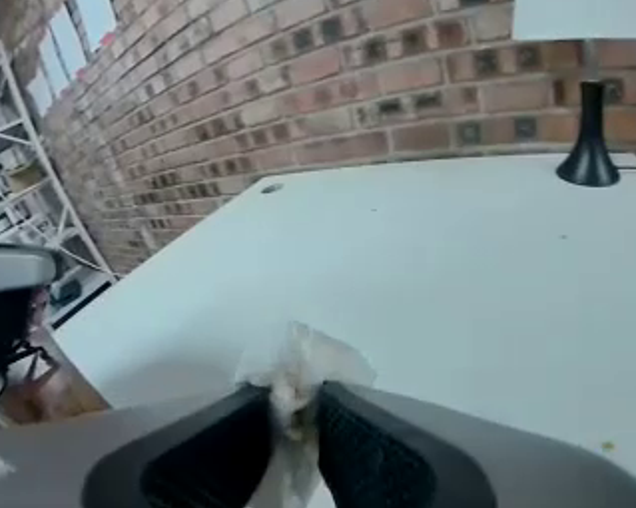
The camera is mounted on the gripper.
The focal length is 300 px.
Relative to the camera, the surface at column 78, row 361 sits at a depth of 0.301m.
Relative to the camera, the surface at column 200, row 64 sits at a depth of 0.675m.
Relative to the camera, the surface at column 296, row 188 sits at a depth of 0.633m.
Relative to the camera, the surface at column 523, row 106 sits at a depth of 0.440m.
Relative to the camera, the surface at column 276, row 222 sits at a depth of 0.507m.
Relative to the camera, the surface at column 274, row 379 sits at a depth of 0.104m.
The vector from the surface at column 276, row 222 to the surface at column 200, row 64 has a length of 0.533m.
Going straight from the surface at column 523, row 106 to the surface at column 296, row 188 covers 0.464m.
